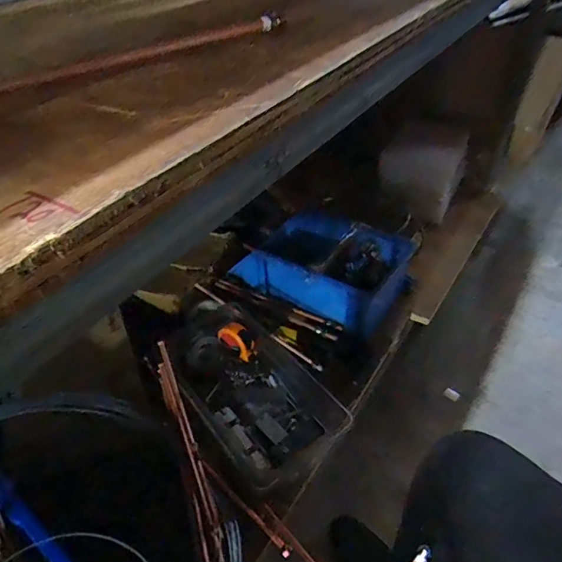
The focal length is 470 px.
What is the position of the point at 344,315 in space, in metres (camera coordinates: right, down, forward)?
(0.123, 0.066, 0.902)

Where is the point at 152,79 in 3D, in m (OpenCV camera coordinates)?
(-0.071, -0.110, 0.258)

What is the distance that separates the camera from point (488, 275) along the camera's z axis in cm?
140.7

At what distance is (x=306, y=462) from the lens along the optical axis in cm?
69.5

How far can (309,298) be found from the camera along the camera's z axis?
3.009 ft

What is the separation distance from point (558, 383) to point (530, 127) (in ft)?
2.553

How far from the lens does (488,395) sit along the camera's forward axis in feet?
3.656

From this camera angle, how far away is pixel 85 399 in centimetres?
68.2

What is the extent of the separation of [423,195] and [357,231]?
336mm

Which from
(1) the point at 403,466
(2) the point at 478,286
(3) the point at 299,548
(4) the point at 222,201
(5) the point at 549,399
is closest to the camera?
(4) the point at 222,201

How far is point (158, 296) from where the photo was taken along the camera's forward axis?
936 mm

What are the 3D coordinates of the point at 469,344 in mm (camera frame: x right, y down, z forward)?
(476, 160, 1186)

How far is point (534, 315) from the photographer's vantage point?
1399mm

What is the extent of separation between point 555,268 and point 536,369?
0.653 metres

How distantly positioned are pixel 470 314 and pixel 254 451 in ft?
2.570

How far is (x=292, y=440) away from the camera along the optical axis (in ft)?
2.369

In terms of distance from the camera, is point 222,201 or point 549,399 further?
point 549,399

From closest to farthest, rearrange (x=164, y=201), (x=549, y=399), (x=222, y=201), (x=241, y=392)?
(x=164, y=201)
(x=222, y=201)
(x=241, y=392)
(x=549, y=399)

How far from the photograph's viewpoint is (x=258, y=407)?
2.493 feet

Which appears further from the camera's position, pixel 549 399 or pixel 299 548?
pixel 549 399

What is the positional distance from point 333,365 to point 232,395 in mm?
220

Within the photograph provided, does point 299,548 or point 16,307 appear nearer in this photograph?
point 16,307

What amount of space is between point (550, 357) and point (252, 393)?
88.7cm
